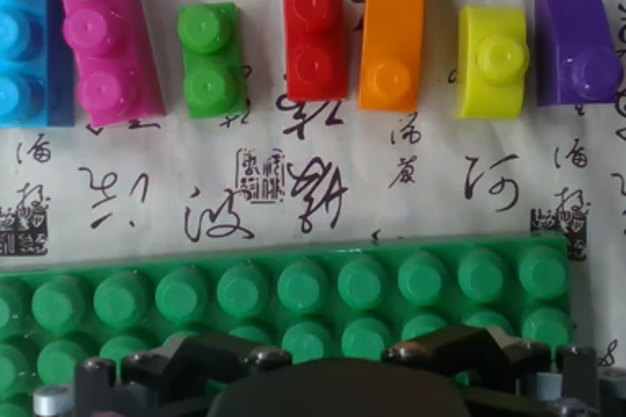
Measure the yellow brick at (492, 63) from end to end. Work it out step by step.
Physical size ≈ 5.8 cm
Opposite edges: (491, 118), (495, 9)
Apparent size = √((495 - 491)² + (118 - 9)²) = 109 px
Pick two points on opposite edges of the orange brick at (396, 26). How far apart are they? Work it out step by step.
Physical size ≈ 3.0 cm
Opposite edges: (365, 24), (422, 28)
Apparent size = √((422 - 365)² + (28 - 24)²) = 57 px
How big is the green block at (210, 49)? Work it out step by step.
Physical size ≈ 5.8 cm
Opposite edges: (206, 3), (218, 114)
Apparent size = √((218 - 206)² + (114 - 3)²) = 112 px
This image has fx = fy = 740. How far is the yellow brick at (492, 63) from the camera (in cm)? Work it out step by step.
Depth = focal length × physical size / apparent size = 740 × 5.8 / 109 = 39.4 cm
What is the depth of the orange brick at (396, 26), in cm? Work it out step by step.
Depth = focal length × physical size / apparent size = 740 × 3.0 / 57 = 38.9 cm
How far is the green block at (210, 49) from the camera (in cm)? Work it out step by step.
Depth = focal length × physical size / apparent size = 740 × 5.8 / 112 = 38.3 cm
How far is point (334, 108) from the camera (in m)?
0.424
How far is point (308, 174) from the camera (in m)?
0.423
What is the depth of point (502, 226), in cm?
42.5
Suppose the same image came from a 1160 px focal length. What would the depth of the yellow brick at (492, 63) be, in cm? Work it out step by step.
Depth = focal length × physical size / apparent size = 1160 × 5.8 / 109 = 61.7 cm
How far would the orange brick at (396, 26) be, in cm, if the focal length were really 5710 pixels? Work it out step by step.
Depth = focal length × physical size / apparent size = 5710 × 3.0 / 57 = 300.5 cm
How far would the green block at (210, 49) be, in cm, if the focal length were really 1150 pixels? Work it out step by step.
Depth = focal length × physical size / apparent size = 1150 × 5.8 / 112 = 59.6 cm
